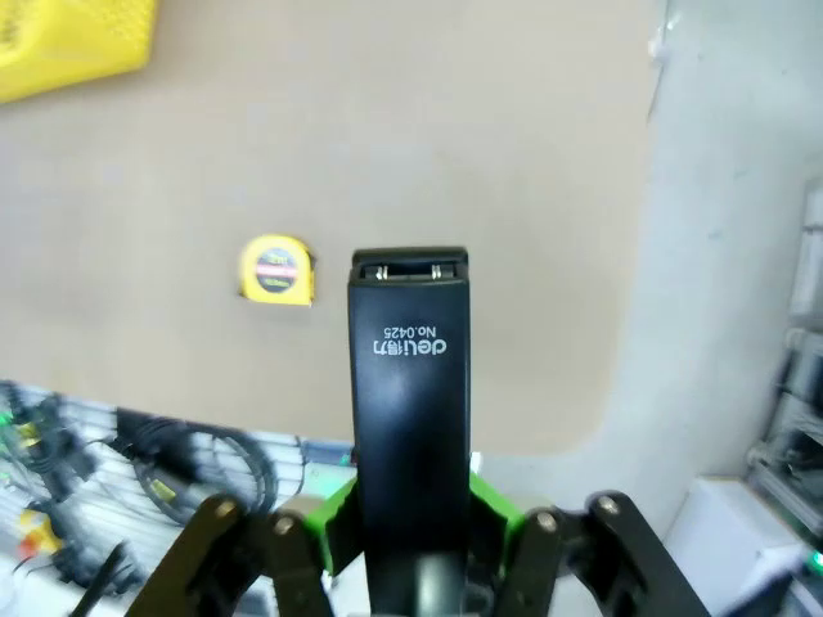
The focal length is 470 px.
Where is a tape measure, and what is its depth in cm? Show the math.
Position in the image: (275, 262)
Edge pixels: (277, 235), (277, 302)
Apparent size = 302 - 235 = 67 px
Real size ≈ 5.7 cm
Depth = focal length · real size / apparent size = 470 · 5.7 / 67 = 40.0 cm
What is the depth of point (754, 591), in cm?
106.1
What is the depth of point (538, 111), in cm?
36.9
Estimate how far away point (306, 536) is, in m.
0.095
